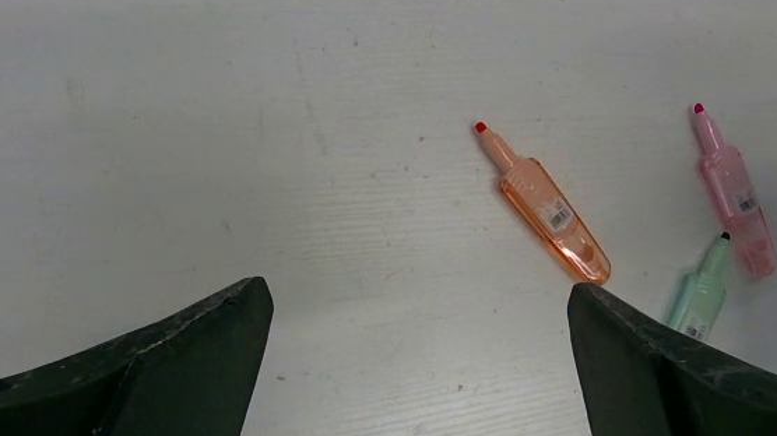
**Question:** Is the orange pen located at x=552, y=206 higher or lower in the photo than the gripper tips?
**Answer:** higher

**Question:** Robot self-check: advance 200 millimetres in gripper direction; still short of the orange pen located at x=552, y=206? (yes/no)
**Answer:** no

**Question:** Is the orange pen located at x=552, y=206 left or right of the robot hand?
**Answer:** right

